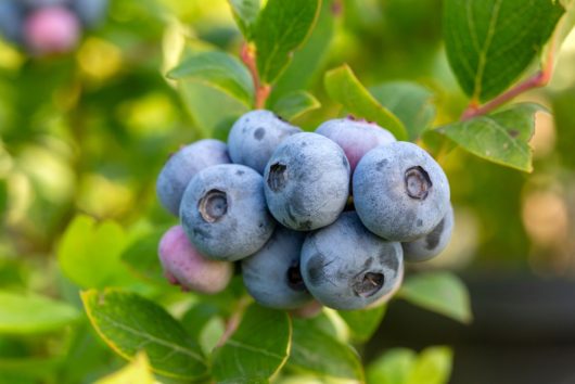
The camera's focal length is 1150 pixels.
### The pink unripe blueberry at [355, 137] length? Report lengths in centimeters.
Roughly 1.3 cm.

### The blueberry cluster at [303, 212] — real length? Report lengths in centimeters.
Roughly 4.6 cm.

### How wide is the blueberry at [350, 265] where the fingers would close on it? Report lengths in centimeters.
Roughly 1.6 cm.

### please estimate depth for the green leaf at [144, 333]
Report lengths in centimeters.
Roughly 20.4 cm.

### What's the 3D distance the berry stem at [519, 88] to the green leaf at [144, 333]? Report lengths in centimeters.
Roughly 8.2 cm.

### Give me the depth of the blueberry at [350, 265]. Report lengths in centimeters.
Roughly 18.3 cm.

